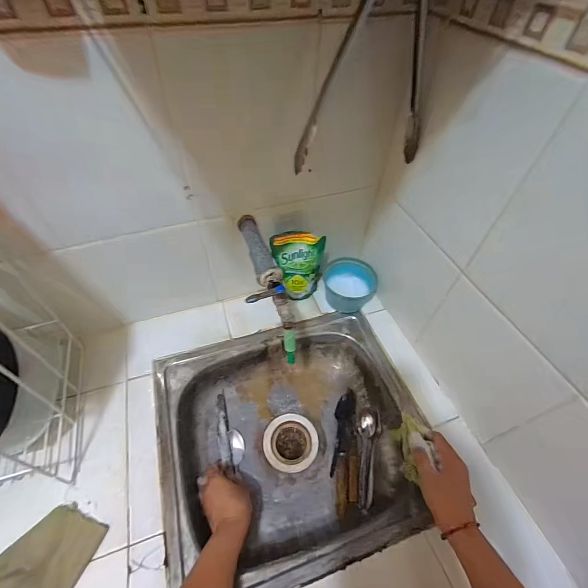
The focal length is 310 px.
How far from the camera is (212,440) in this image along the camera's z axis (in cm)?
59.3

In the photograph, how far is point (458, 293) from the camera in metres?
0.580

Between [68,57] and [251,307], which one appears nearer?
[68,57]

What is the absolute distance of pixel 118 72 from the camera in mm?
338

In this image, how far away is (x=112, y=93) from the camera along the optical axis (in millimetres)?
349

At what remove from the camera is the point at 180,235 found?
1.763 ft

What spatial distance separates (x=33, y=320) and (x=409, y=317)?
0.700 meters

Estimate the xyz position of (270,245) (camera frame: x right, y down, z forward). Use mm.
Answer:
(-44, -90, 574)

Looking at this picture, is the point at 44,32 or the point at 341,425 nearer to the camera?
the point at 44,32

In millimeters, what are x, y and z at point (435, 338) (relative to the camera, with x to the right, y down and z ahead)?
(280, 88, 620)

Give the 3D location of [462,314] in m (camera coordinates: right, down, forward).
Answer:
(0.311, 0.037, 0.578)

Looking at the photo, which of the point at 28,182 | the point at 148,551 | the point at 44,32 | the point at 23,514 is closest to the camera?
the point at 44,32

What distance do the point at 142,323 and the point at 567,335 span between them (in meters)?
0.705

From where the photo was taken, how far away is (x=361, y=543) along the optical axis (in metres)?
0.440

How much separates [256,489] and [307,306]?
1.181 ft

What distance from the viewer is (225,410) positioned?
0.642 m

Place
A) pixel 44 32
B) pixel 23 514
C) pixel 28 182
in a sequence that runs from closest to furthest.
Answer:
pixel 44 32 < pixel 28 182 < pixel 23 514

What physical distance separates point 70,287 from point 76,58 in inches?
13.79

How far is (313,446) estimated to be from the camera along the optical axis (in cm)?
61.3

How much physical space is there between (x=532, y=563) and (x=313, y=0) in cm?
77.1

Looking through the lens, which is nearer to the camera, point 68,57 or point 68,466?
point 68,57

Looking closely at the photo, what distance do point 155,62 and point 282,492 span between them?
66.1 cm

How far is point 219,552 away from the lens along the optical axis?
0.388 meters
